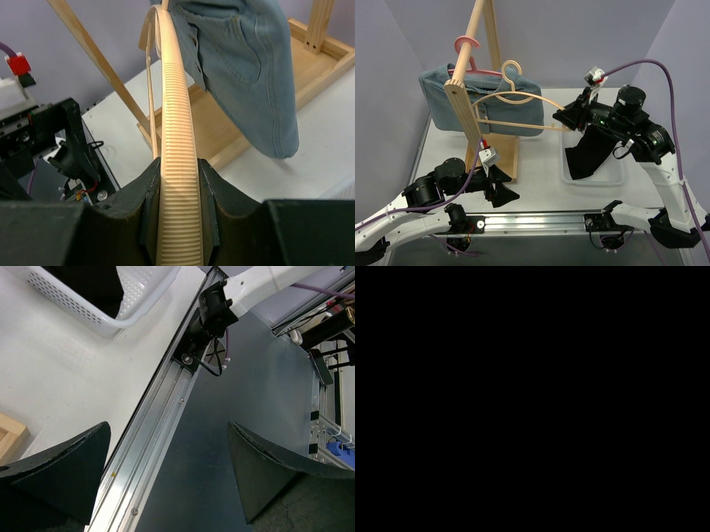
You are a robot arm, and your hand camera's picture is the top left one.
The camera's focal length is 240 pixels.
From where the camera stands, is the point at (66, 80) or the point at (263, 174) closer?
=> point at (263, 174)
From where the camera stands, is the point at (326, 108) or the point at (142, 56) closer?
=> point at (326, 108)
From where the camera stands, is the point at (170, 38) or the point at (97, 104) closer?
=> point at (170, 38)
